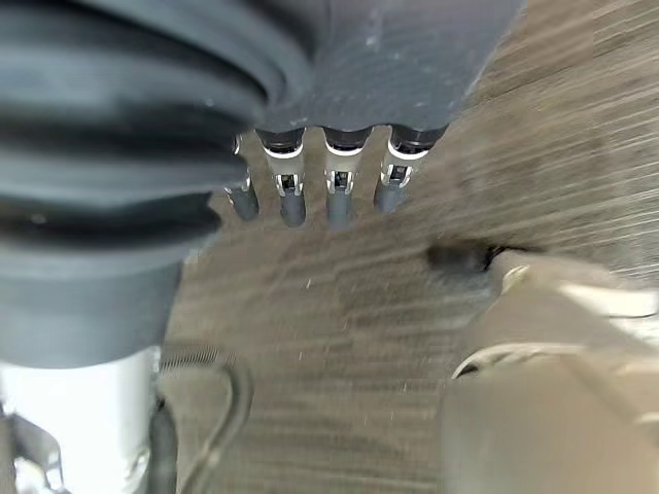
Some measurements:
<question>Can you see whether pixel [221, 361] or pixel [597, 108] is farther from the camera?</question>
<answer>pixel [221, 361]</answer>
<question>Where along the depth axis is pixel [448, 397], counting from the camera?</question>
<answer>213 millimetres</answer>
<question>I want to know how far pixel [614, 184] is from the camera.</question>
<answer>477 millimetres</answer>
